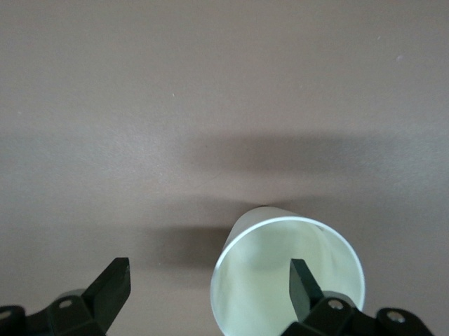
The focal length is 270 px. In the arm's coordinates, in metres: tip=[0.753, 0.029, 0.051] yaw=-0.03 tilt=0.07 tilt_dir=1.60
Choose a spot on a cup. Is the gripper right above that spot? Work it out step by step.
Cup: at (250, 297)
Going straight down, the gripper lands at: (209, 273)
Offset right in the image ≈ 0.026 m
Offset up in the image ≈ -0.024 m
Image right, in the arm's axes = (cos(yaw), sin(yaw)) = (cos(-0.03), sin(-0.03)) = (1.000, -0.030)
Image up, in the arm's axes = (-sin(yaw), cos(yaw)) = (0.030, 1.000)
Move = offset right × image right + offset up × image up = 0.026 × (1.000, -0.030) + (-0.024) × (0.030, 1.000) = (0.025, -0.025) m
Goal = tip + move = (0.753, 0.029) + (0.025, -0.025) = (0.778, 0.004) m
Distance to move = √(0.025² + (-0.025)²) = 0.035 m
Lined up (within 0.02 m)? 0.035 ≥ 0.02, so no
